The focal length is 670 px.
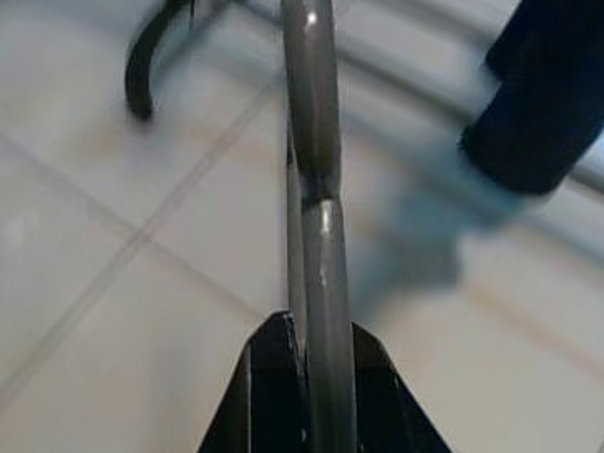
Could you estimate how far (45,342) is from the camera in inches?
31.59

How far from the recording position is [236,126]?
930 mm

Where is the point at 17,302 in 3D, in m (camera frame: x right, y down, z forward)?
(-0.359, 0.096, 0.823)

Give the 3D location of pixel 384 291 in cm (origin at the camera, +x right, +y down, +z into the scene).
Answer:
(9.8, 7.9, 83.1)

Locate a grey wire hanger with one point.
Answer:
[304,93]

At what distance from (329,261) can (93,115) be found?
3.077 feet

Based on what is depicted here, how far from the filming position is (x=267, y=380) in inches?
3.16

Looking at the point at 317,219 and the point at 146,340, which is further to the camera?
the point at 146,340

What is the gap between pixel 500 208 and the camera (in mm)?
877

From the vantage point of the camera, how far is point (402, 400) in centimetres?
7.9

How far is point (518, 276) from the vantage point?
836mm

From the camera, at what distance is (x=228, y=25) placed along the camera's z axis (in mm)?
1009

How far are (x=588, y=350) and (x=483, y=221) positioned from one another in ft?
0.629

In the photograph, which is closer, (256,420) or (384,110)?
(256,420)

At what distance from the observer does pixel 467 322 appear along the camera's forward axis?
0.814 metres

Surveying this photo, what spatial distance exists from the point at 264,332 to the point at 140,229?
2.632ft

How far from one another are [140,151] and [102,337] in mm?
263

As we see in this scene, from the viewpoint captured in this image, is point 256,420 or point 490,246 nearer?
point 256,420
